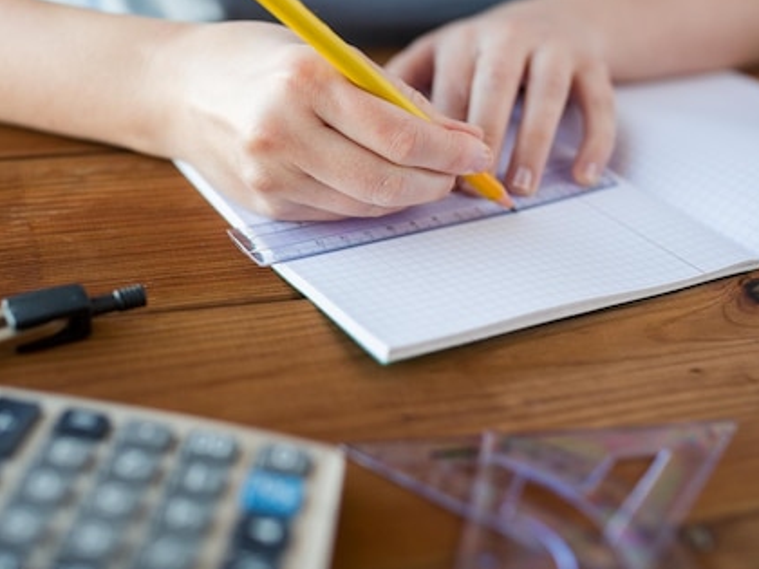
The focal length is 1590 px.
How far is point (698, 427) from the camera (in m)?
0.502
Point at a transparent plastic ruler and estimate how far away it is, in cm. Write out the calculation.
Pixel: (396, 223)
Opposite edges: (241, 248), (613, 179)
Span in the image = sqrt((613 - 241)**2 + (248 - 179)**2) = 378 px
Actual span ~ 14.3 cm
Depth = focal length * actual span / span in the image = 1590 * 14.3 / 378 = 60.2 cm
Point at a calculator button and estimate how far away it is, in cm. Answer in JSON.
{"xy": [4, 427], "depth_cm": 46.7}
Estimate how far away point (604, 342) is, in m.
0.542
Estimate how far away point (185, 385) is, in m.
0.508
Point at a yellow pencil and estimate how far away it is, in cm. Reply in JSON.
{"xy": [322, 38], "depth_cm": 56.4}
